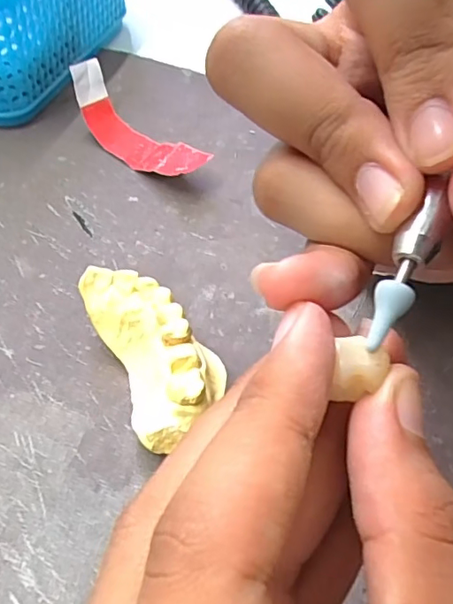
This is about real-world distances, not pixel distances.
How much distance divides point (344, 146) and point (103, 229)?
15.0 cm

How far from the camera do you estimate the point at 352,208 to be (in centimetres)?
10.6

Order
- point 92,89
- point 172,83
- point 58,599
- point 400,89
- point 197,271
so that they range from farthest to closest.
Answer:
point 172,83
point 92,89
point 197,271
point 58,599
point 400,89

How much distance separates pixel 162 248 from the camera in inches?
9.06

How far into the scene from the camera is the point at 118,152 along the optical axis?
0.845 feet

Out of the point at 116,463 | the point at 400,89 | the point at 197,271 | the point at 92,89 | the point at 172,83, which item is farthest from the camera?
the point at 172,83

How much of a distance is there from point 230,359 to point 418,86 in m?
0.129

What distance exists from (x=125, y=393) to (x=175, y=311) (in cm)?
3.6

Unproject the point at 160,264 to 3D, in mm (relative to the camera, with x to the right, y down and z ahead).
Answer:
(-28, -16, 226)

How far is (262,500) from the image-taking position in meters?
0.071

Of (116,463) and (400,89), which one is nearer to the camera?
(400,89)

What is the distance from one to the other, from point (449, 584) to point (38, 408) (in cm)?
14.4

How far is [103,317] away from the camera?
0.193m

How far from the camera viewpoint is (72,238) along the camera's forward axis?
227mm

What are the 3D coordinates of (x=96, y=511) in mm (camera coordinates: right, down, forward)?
(-40, 65, 170)

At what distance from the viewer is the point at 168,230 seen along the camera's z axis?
23.5cm

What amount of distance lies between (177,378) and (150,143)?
0.138 m

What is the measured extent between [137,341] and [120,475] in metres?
0.044

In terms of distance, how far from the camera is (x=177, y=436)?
16.8 cm

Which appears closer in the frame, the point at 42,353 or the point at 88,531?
the point at 88,531

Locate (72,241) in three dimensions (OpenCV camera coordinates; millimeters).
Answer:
(-65, -25, 226)

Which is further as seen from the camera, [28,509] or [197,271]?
[197,271]

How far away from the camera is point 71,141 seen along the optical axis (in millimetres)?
261
